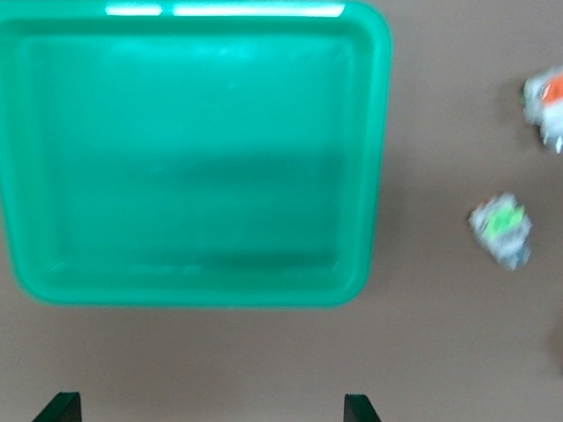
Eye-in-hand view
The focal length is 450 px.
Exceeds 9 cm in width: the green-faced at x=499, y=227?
No
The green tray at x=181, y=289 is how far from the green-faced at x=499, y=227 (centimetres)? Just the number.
31.0
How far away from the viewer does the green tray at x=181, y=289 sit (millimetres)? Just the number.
440
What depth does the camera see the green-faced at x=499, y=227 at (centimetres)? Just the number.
41.8
